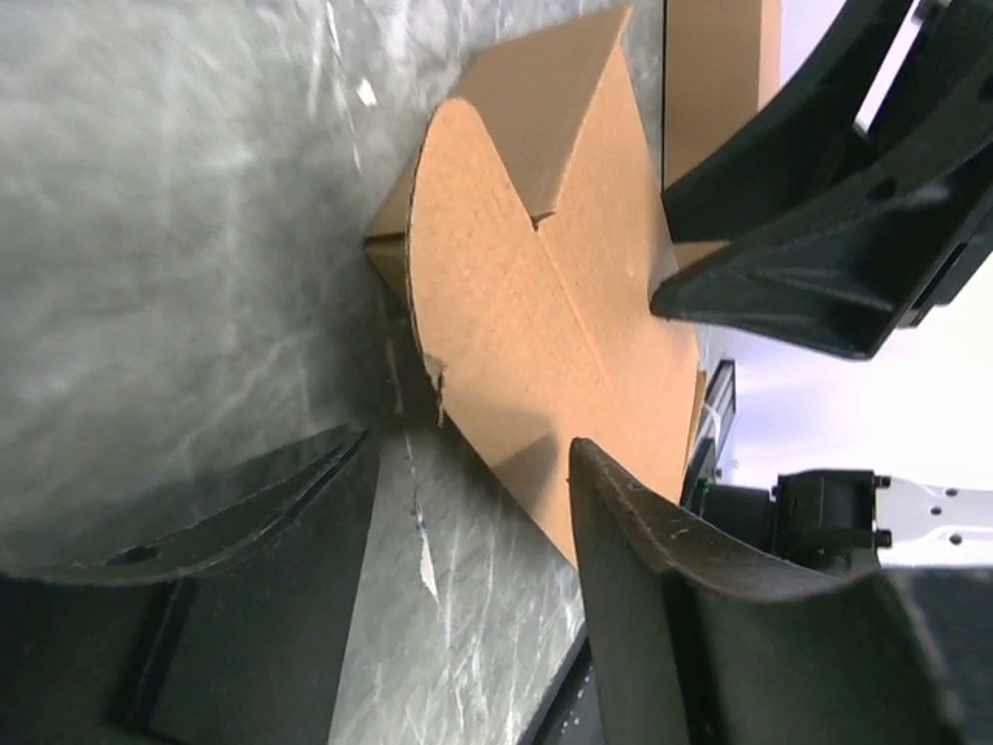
On which side, left or right, of the fingers is the cardboard box at <522, 244>?
Answer: Right.
How far in the gripper's pointing direction does the cardboard box at <522, 244> lie beyond the fingertips?
Answer: 33 millimetres.
